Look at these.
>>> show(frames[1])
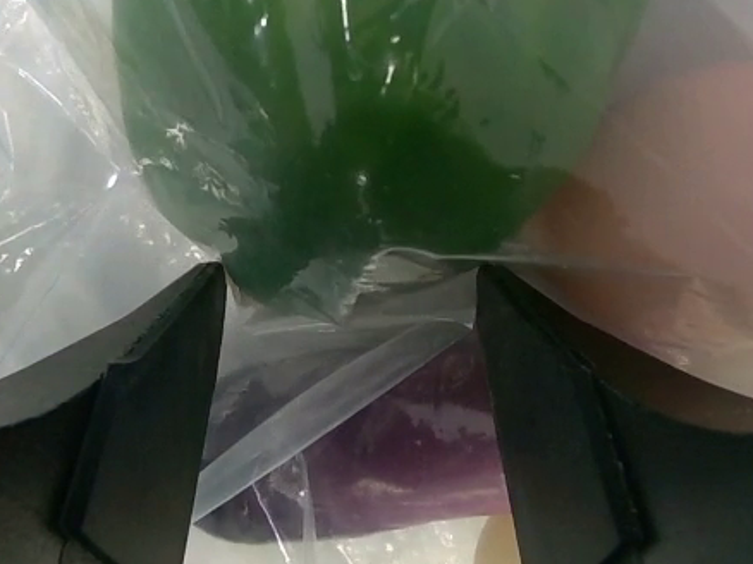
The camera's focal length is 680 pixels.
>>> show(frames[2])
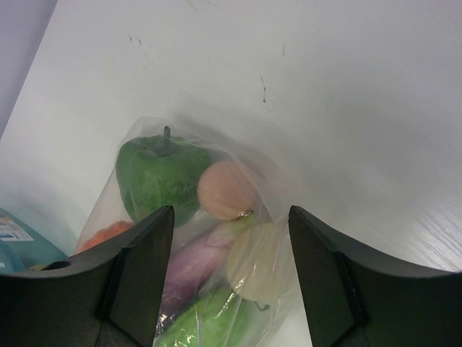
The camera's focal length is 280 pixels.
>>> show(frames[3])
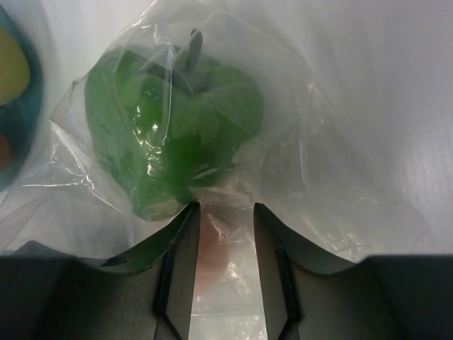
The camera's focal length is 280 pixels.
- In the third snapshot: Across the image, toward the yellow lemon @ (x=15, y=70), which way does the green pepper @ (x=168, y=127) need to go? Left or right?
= left
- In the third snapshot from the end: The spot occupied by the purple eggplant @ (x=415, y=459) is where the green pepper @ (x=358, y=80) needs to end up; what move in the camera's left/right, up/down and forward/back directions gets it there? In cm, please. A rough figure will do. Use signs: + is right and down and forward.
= [1, 8, 3]
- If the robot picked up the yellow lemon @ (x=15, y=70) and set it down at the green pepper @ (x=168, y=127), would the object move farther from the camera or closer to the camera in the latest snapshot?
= closer
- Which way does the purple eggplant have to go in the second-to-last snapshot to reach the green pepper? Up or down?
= down
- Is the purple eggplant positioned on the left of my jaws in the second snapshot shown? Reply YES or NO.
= YES
